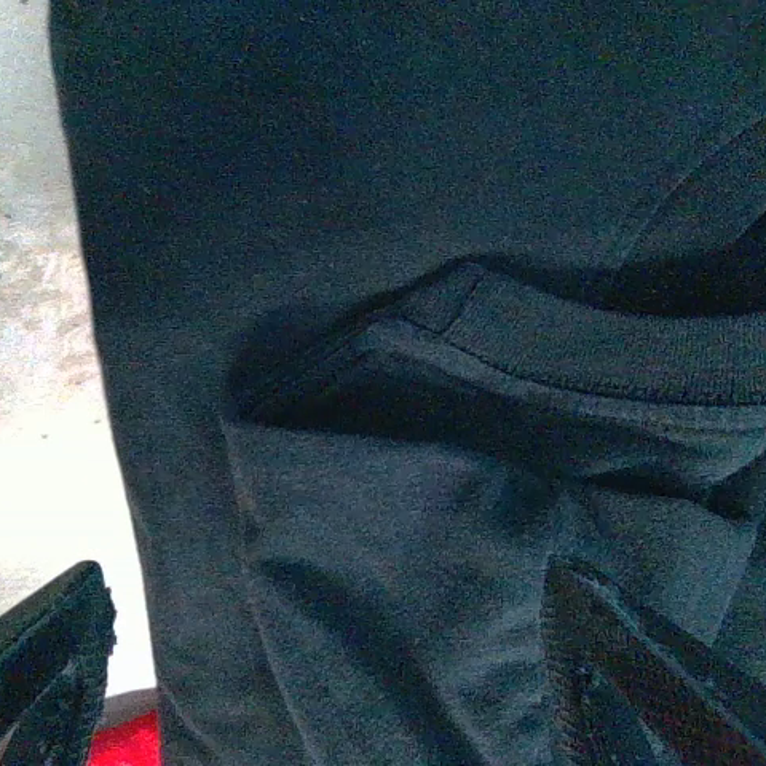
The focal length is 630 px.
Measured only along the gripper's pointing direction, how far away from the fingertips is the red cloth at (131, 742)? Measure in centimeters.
Approximately 4.5cm.
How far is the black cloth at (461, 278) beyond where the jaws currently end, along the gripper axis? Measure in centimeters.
Something like 7.3cm.
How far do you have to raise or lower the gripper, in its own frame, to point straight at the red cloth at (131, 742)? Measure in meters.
Shift 0.113m down.
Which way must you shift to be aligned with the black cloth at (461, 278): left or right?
Pretty sure it's right.
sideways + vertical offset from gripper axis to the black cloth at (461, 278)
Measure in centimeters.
Shift 3.2cm to the right and 2.6cm up.
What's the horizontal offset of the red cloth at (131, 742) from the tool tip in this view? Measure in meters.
Roughly 0.059m to the left.
